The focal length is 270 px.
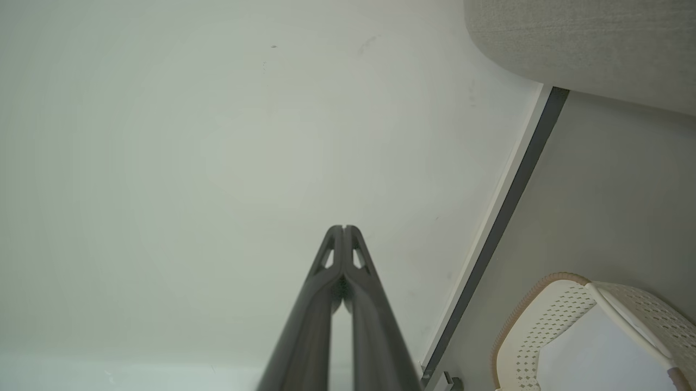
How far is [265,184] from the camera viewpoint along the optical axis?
0.597m

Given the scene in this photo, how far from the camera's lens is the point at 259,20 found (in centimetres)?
43.9

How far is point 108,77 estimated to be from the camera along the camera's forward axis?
1.528 ft

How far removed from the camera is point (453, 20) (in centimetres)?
45.6

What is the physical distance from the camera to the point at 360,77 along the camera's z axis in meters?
0.496

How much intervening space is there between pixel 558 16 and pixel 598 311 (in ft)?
1.487

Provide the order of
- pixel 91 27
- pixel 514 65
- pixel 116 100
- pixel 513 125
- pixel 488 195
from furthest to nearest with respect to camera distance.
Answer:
pixel 488 195 > pixel 513 125 > pixel 116 100 > pixel 91 27 > pixel 514 65

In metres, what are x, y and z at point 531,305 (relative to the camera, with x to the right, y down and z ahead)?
(0.315, 0.153, 0.440)

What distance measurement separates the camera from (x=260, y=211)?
0.633 meters

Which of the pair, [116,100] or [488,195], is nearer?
[116,100]

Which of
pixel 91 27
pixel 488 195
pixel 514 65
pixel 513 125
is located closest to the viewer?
pixel 514 65

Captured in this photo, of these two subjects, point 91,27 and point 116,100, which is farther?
point 116,100

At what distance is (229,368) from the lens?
0.954m

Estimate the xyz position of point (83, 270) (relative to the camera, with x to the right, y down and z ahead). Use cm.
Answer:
(-71.4, 14.7, 68.5)

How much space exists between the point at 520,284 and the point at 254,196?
67.8 centimetres

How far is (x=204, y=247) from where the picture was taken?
67.8 centimetres

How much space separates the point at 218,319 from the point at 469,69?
0.932m

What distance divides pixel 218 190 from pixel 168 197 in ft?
0.388

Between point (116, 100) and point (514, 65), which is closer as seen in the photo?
point (514, 65)

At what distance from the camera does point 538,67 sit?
271 millimetres

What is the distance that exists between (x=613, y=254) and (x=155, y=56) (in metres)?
0.875

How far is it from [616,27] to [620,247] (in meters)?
0.425

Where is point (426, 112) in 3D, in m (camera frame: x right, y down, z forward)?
(0.161, -0.212, 0.537)
